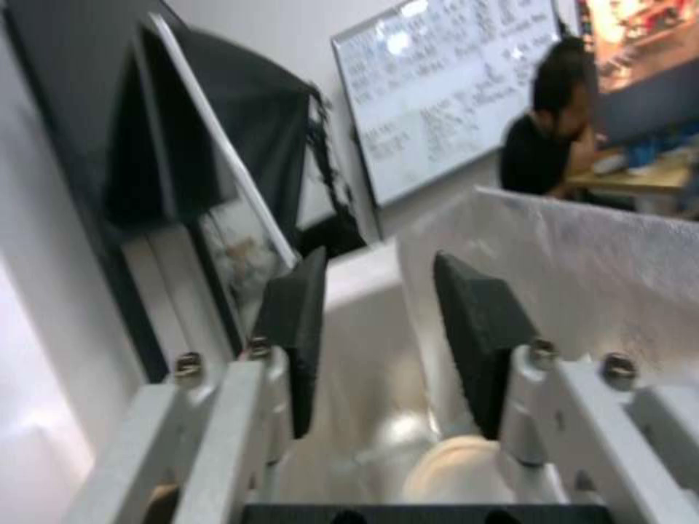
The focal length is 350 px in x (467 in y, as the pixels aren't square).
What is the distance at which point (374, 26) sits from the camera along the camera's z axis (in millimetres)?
2178

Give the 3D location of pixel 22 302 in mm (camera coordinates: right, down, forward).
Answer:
(-595, 53, 639)

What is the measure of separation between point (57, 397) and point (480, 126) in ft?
7.75

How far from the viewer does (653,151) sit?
103.6cm

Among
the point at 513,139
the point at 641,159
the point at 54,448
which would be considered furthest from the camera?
the point at 513,139

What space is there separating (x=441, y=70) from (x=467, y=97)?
21.4cm

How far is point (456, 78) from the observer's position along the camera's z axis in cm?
225.9

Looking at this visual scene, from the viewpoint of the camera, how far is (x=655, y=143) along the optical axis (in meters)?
1.02

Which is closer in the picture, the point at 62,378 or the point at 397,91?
the point at 62,378

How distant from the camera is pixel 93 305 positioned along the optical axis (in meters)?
0.79

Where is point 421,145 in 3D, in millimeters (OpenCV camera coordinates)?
(467, -578, 2327)

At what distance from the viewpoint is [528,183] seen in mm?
1441

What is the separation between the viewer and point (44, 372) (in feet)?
2.16

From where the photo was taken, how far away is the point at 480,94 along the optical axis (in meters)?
2.30

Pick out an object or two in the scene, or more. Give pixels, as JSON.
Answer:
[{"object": "beige round bowl", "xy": [452, 472]}]

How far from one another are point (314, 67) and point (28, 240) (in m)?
1.90

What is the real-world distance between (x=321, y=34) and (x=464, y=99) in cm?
97.6

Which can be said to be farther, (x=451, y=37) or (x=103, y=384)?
(x=451, y=37)
